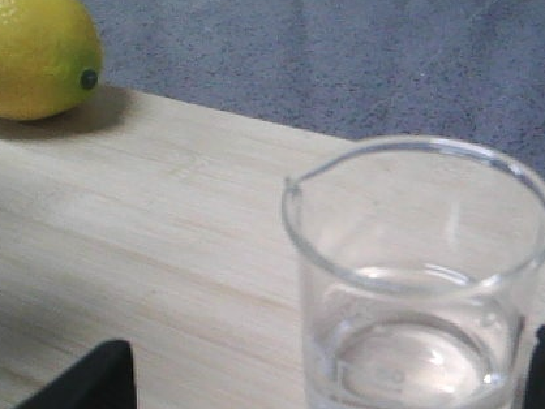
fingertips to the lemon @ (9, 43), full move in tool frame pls 4.8 in left, 1.7 in up and 5.9 in forward
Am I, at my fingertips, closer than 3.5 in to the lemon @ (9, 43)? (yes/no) no
